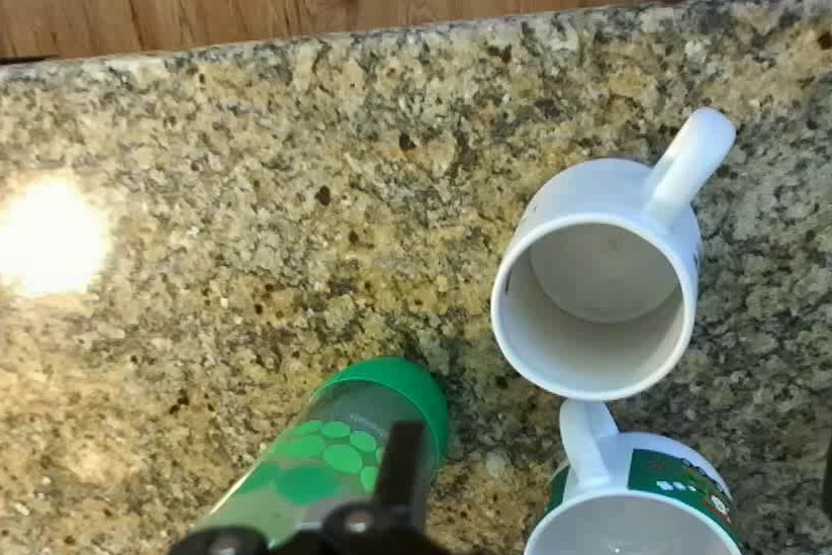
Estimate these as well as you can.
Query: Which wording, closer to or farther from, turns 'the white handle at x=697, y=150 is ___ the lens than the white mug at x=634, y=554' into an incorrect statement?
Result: Farther from
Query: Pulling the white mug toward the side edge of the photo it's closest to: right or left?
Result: Right
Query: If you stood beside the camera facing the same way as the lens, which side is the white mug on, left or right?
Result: Right
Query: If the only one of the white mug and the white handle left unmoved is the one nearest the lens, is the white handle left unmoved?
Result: Yes
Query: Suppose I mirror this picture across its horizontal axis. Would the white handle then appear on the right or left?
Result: Right
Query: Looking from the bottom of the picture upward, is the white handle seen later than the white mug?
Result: Yes
